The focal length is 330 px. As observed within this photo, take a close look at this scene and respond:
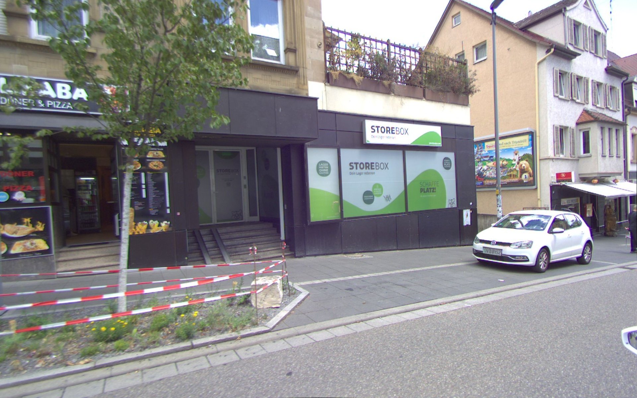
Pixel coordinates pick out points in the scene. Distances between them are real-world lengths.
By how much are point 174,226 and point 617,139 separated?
24.1 meters

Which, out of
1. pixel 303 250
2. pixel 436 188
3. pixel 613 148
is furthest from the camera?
pixel 613 148

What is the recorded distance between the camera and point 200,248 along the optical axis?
27.6 feet

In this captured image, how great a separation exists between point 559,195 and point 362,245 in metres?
13.6

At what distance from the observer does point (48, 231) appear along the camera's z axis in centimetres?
638

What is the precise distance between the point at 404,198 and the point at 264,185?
16.0 feet

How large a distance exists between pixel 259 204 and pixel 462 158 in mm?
8116

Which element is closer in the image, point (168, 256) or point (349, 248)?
point (168, 256)

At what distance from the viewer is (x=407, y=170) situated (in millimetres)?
11392

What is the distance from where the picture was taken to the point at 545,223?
27.8 ft

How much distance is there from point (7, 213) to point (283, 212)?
5.91 m

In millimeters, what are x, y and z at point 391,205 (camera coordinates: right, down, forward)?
(2373, 134, 11011)

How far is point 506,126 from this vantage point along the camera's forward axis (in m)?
18.2

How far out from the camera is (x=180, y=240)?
299 inches

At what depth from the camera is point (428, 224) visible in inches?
469

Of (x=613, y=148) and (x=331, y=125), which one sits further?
(x=613, y=148)

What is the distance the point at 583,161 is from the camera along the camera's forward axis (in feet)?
58.7

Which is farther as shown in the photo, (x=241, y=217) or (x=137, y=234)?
(x=241, y=217)

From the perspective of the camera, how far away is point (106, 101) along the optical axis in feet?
12.6

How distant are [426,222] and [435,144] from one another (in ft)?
9.07

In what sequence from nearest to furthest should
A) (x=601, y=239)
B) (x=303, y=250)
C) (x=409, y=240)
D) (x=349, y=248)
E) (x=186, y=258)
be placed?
(x=186, y=258), (x=303, y=250), (x=349, y=248), (x=409, y=240), (x=601, y=239)

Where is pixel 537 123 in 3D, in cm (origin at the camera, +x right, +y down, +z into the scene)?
(1114, -385, 1683)

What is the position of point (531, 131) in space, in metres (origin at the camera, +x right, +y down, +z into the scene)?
(10.97, -3.50, 17.00)
